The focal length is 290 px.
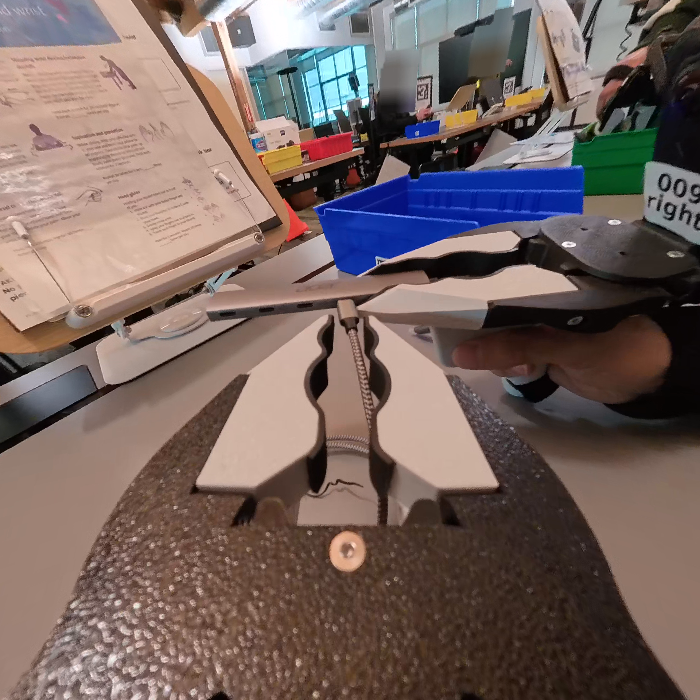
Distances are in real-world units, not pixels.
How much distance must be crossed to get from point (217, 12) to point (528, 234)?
6.911 m

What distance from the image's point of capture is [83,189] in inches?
11.01

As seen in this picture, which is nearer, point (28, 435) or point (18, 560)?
point (18, 560)

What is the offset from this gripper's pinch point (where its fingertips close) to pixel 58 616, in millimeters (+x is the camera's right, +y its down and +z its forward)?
(-168, 168, 16)

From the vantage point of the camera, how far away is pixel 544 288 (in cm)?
13.4

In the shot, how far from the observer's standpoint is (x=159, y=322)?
447 mm

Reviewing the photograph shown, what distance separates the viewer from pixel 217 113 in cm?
36.7

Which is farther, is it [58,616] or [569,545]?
[58,616]

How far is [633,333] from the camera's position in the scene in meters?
0.153

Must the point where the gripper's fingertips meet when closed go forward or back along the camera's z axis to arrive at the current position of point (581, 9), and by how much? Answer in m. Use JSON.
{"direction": "forward", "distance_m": 1.365}

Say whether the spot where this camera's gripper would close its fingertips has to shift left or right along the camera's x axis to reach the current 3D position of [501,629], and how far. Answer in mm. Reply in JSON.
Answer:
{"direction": "right", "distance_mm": 22}

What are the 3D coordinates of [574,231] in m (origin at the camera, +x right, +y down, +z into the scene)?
(0.123, -0.065, 0.161)

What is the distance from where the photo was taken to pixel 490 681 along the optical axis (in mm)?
38

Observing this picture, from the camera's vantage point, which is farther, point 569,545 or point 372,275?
point 372,275

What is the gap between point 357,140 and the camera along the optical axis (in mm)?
4718

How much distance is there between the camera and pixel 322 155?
1936mm

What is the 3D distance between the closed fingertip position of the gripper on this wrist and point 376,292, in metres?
0.021

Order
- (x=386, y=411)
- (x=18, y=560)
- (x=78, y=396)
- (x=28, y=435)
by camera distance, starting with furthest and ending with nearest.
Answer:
(x=78, y=396) → (x=28, y=435) → (x=18, y=560) → (x=386, y=411)

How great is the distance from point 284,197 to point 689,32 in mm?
1984

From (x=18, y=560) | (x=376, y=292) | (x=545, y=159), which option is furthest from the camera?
(x=545, y=159)

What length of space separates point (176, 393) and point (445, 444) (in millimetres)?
322

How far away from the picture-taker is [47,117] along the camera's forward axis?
27.1 centimetres

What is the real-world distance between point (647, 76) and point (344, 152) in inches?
72.06

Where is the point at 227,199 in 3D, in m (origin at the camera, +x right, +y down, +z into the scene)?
(-0.149, -0.182, 0.357)

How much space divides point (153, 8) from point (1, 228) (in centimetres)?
803.8

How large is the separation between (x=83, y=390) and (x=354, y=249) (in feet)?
1.281

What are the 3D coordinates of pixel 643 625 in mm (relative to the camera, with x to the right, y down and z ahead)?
(126, 118, 126)
